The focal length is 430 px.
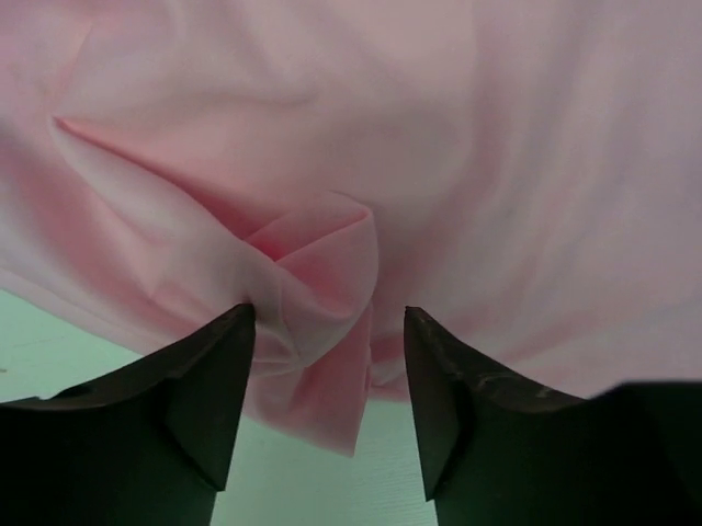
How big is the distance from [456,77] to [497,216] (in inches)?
2.36

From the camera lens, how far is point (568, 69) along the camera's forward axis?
0.16 m

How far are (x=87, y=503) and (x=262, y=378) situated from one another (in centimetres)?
12.0

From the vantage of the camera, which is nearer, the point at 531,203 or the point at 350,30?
the point at 350,30

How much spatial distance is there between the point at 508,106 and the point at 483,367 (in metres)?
0.12

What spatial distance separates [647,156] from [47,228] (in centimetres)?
25.4

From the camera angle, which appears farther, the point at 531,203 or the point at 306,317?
the point at 531,203

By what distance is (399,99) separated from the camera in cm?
16.9

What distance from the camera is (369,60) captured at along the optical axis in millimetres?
164

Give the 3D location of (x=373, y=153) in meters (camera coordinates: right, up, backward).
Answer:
(0.013, 0.047, -0.178)

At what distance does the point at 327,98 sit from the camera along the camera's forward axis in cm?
17.0

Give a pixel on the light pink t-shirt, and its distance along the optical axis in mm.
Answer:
(439, 132), 173 mm

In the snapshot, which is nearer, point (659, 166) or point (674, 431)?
point (674, 431)

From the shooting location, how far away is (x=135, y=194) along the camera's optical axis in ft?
0.55

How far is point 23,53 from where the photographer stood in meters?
0.17

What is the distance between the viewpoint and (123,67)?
16.9 centimetres

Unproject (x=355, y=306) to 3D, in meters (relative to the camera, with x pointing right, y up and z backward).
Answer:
(0.005, -0.016, -0.171)

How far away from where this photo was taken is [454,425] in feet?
0.26
